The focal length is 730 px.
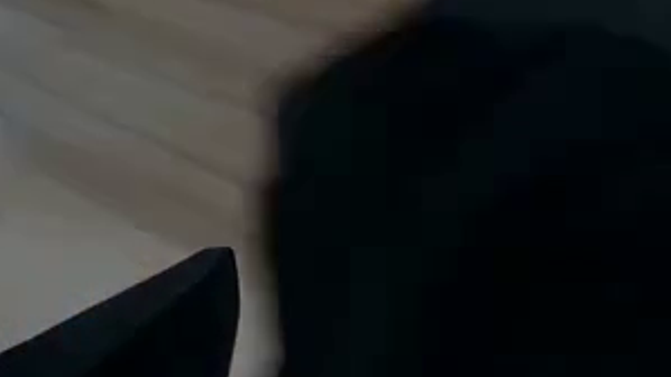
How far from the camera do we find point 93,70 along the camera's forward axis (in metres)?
0.492

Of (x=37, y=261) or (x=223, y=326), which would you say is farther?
(x=37, y=261)

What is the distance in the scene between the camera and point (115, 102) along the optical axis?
0.480 metres

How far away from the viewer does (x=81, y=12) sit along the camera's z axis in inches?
19.91

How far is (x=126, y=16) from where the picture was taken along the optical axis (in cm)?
49.0

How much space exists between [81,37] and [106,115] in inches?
2.46

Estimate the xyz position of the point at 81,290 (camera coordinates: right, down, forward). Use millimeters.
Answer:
(-150, 61, 462)

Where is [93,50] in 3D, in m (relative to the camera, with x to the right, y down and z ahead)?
(-0.157, -0.091, 0.495)

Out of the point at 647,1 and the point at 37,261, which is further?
the point at 37,261

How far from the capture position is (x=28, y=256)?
48.3cm

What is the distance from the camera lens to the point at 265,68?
44.2 cm

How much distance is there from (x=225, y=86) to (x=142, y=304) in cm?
37.2

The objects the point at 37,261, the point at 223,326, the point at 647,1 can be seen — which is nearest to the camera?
the point at 223,326

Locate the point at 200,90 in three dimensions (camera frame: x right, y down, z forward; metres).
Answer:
(-0.081, -0.060, 0.456)

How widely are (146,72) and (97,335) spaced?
0.415 meters

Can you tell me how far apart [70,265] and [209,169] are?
0.352ft

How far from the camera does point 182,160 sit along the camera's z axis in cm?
45.1

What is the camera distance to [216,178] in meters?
0.440

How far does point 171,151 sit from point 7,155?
0.411ft

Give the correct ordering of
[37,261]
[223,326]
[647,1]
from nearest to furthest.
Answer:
[223,326] < [647,1] < [37,261]

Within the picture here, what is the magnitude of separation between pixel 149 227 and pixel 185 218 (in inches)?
0.97

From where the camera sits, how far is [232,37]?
455mm
